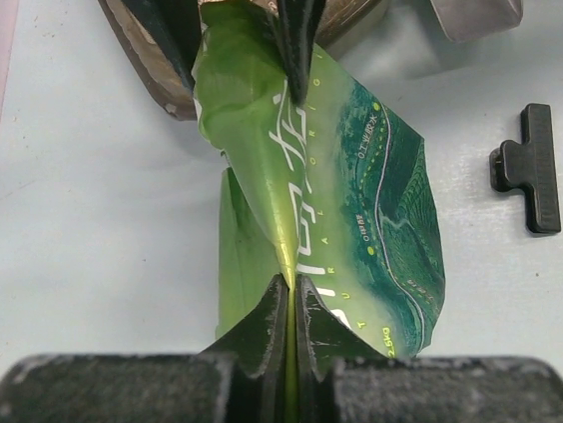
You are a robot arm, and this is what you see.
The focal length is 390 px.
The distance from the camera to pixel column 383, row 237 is 21 cm.
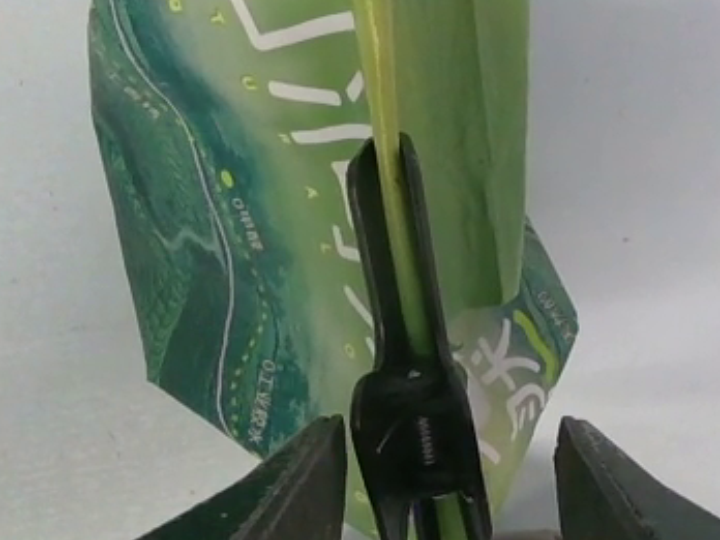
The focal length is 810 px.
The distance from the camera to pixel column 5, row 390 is 32 cm.
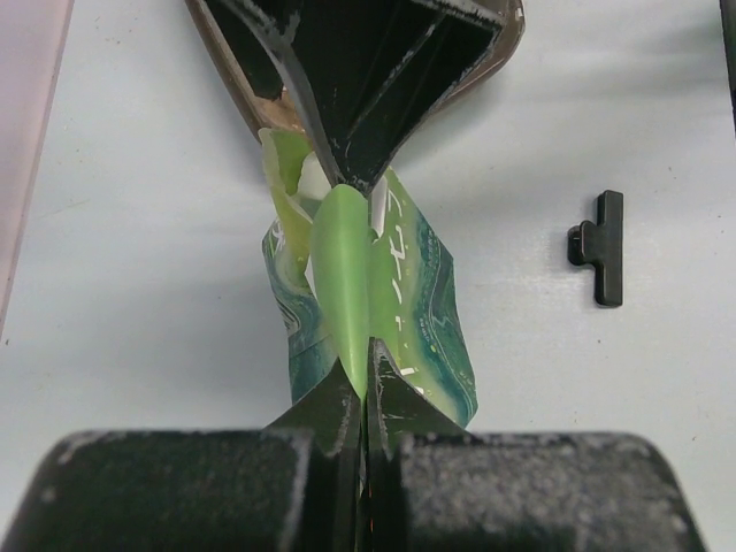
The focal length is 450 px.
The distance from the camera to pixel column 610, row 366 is 37 cm.
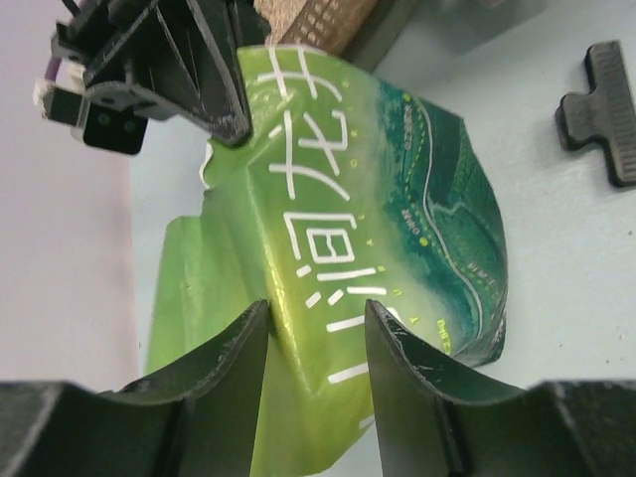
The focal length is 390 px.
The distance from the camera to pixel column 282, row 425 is 15 cm.
